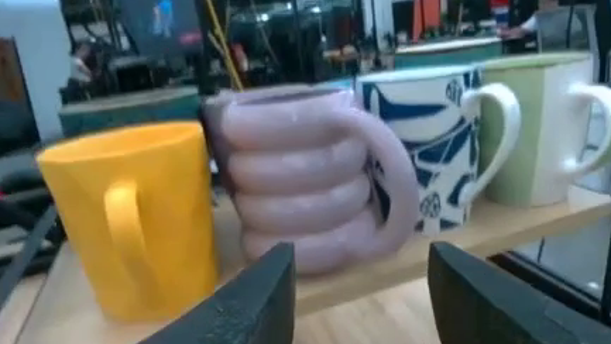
Guess how far point x=336, y=127 is from the lens. [centimeters]
24.8 centimetres.
How far back from the lens is point x=584, y=23? [centimeters]
276.4 centimetres.
Looking at this photo, is point x=435, y=224 or point x=498, y=275 farther from where the picture was taken?
Point x=435, y=224.
How much distance lies between point x=584, y=23 and point x=336, y=127, point to point? [centimeters]
318.2 centimetres.
From where this photo was taken, how far away is point x=442, y=205? [centimeters]
29.9 centimetres.
What's the distance from my viewpoint to point x=157, y=206? [centimeters]
23.6 centimetres.
